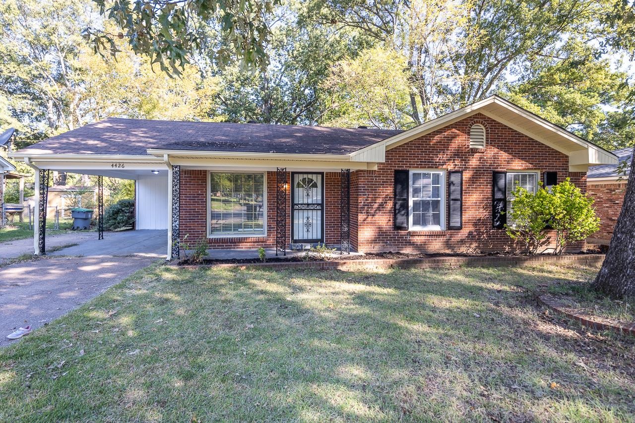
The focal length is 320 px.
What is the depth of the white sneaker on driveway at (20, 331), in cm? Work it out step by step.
Edge pixels: (7, 339), (31, 327)
Physical size ≈ 31.8 cm
Size in the image = sqrt((31 - 7)^2 + (339 - 327)^2) = 27 px
Depth = focal length * physical size / size in the image = 320 * 31.8 / 27 = 376.9 cm
